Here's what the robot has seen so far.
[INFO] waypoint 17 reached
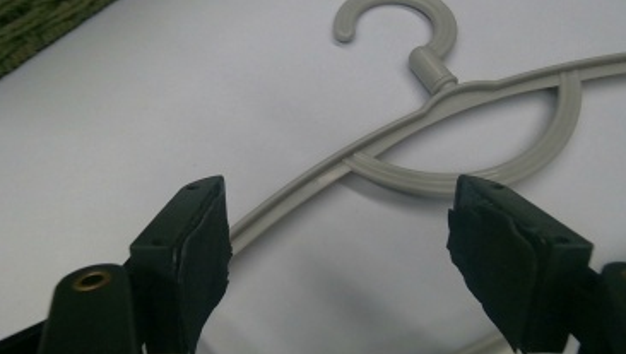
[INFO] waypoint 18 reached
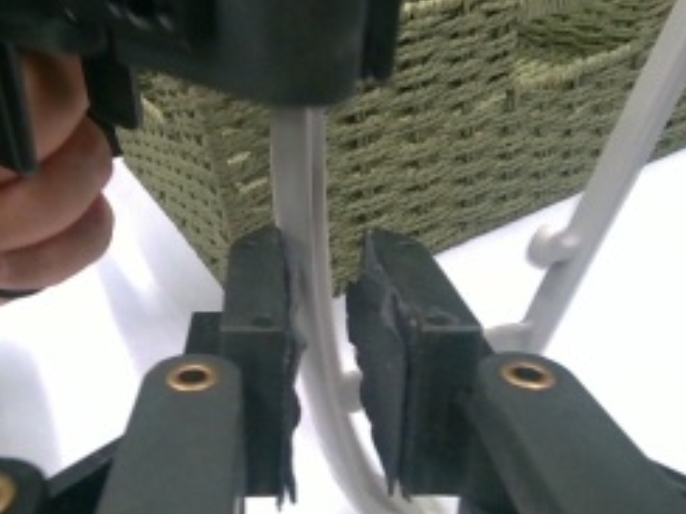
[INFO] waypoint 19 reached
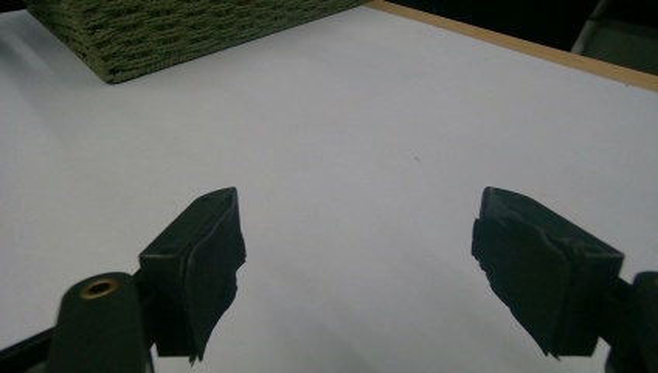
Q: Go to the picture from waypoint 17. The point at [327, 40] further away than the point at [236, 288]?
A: yes
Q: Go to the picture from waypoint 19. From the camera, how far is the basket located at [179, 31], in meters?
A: 0.310
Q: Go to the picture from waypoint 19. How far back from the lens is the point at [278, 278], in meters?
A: 0.164
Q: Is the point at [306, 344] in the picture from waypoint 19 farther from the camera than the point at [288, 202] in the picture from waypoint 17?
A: no
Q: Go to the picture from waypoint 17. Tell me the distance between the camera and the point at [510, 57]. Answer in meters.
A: 0.198
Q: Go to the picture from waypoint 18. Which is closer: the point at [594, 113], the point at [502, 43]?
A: point at [502, 43]
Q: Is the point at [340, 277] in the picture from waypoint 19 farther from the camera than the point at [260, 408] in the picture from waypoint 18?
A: yes
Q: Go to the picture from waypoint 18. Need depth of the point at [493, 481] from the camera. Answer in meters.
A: 0.075
